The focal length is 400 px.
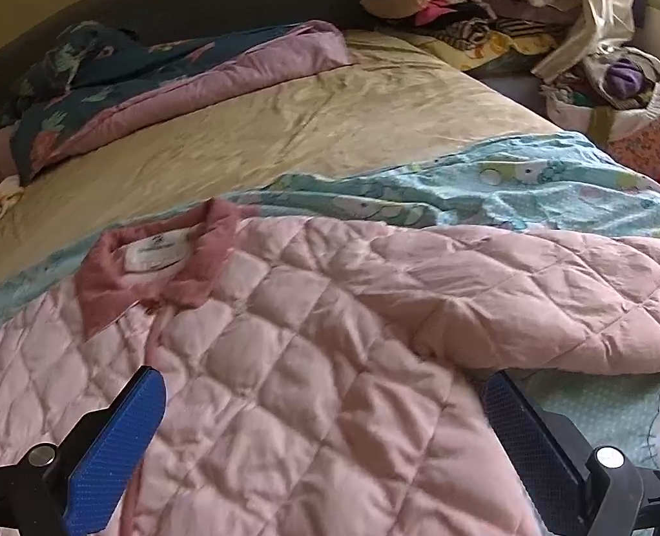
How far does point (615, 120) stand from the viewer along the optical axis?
1.000 meters

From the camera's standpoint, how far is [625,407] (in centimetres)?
22.5

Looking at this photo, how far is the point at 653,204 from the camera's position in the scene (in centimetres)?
36.5

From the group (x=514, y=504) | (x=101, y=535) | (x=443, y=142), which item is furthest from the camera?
(x=443, y=142)

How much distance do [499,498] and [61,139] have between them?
1.397 meters

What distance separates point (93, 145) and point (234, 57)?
53.0 centimetres

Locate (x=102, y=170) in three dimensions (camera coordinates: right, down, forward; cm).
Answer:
(-59.9, -25.6, 89.9)

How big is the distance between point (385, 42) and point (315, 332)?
1.263 metres

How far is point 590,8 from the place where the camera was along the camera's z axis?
1.001 m

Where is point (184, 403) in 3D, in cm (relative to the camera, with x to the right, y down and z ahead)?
(-12.1, 11.4, 30.3)

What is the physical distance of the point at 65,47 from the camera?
1030mm

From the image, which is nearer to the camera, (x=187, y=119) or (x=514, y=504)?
(x=514, y=504)

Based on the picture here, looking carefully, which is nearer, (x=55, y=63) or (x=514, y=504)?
(x=514, y=504)

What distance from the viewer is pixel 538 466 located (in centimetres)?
7.6

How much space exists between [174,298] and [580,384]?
0.396 meters

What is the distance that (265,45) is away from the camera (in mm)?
1092

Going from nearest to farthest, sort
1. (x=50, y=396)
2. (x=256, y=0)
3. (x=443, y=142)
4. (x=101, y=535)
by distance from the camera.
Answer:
1. (x=101, y=535)
2. (x=50, y=396)
3. (x=443, y=142)
4. (x=256, y=0)

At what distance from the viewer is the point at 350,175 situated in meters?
0.557

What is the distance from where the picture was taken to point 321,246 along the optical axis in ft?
1.366

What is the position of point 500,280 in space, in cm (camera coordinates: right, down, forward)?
(13.7, 1.0, 30.0)

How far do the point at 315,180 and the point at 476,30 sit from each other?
3.931 feet

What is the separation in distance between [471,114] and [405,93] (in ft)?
0.631

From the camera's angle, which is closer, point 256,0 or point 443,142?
point 443,142
